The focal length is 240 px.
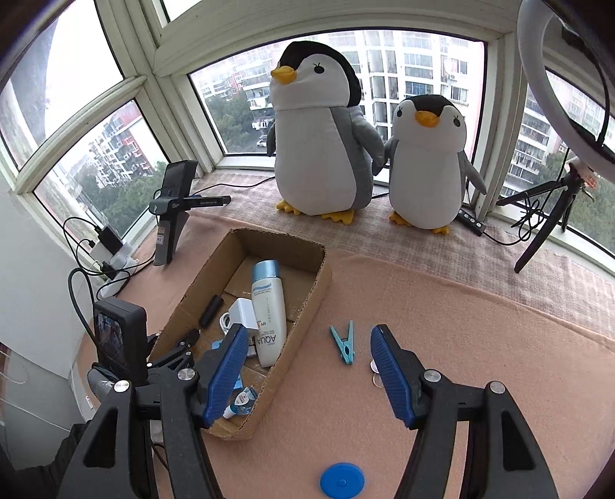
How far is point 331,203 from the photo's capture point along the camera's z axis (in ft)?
1.27

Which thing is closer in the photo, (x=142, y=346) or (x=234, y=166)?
(x=142, y=346)

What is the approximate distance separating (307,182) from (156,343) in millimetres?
335

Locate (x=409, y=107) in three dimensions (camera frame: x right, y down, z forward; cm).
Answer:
(12.9, -20.2, 23.2)

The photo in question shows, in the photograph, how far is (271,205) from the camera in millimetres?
475

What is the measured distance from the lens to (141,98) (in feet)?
1.26

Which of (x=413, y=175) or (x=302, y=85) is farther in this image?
(x=413, y=175)

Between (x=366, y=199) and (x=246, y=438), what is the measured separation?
398 millimetres

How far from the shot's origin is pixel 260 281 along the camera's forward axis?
12.54 inches

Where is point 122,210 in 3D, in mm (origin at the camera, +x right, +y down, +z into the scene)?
(-514, -157, 493)

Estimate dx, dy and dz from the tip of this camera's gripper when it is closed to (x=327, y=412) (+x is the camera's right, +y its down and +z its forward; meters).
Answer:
(0.021, 0.136, 0.113)

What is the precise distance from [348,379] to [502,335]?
0.23m

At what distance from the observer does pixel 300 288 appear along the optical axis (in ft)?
1.11

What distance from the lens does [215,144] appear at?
1.907 ft

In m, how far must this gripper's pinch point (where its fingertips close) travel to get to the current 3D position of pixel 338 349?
0.17

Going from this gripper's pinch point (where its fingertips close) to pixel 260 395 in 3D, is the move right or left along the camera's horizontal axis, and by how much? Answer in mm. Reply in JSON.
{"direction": "left", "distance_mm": 49}

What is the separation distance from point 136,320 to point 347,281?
0.27m

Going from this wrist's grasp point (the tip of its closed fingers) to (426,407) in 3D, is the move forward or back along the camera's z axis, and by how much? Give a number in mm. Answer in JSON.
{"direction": "back", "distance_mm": 67}

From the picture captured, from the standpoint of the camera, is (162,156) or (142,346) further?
(162,156)

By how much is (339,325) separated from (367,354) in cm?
5.4

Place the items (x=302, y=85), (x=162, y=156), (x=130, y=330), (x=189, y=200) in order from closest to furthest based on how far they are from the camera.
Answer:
(x=130, y=330) → (x=302, y=85) → (x=189, y=200) → (x=162, y=156)

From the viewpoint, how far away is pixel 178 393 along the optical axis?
0.204 ft

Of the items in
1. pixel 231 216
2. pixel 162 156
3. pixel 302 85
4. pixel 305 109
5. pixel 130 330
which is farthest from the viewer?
pixel 162 156

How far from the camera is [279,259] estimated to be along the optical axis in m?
0.37

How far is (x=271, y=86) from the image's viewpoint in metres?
0.28

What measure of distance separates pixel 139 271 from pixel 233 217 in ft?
0.86

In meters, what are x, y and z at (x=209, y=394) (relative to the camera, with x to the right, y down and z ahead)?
(-0.034, 0.043, 0.067)
